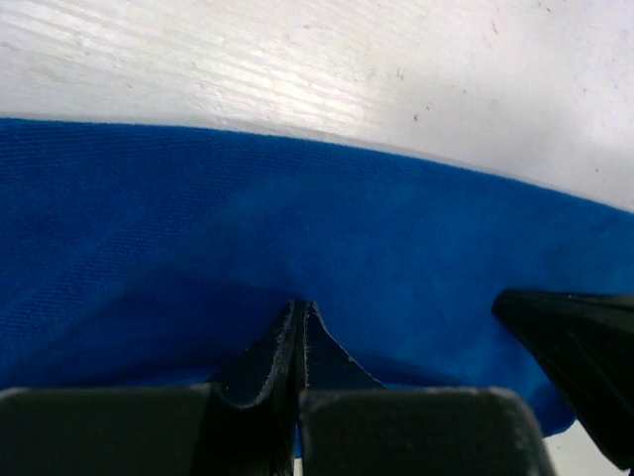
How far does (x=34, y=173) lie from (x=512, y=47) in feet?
0.60

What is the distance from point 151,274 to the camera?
0.13 m

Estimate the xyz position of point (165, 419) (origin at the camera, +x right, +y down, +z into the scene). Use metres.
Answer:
(-0.013, 0.015, 0.031)

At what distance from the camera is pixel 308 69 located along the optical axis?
5.33 inches

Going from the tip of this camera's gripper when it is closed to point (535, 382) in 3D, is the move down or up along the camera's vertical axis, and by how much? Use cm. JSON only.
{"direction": "down", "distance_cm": 5.8}

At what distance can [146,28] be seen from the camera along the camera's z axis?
4.52 inches

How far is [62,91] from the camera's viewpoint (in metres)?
0.11

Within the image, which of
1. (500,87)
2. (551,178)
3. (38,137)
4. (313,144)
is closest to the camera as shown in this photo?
(38,137)

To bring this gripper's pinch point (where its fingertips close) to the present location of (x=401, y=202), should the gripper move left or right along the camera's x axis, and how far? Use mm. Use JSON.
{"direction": "right", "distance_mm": 40}

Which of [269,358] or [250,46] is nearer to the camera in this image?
[269,358]

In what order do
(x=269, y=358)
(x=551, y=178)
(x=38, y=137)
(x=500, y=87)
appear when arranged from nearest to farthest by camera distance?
1. (x=269, y=358)
2. (x=38, y=137)
3. (x=500, y=87)
4. (x=551, y=178)

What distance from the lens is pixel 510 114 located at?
0.564ft

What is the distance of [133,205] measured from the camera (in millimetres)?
122

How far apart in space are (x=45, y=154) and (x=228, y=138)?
0.05m

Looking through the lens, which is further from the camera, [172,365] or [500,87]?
[500,87]

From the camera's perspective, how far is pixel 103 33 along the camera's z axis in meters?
0.11

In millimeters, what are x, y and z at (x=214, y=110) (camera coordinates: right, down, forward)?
(-36, -44, 128)

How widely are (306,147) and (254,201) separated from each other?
27 mm

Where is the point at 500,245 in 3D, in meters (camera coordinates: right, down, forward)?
(0.086, 0.002, 0.186)

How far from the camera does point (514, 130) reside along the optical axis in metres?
0.18

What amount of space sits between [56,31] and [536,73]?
0.18 meters

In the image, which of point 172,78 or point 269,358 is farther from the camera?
point 172,78

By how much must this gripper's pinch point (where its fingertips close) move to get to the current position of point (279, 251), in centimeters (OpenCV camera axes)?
(-0.8, -2.1, -0.2)

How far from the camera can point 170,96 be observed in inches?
4.83

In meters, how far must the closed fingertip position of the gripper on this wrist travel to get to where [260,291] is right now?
0.02

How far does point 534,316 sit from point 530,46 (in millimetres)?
121
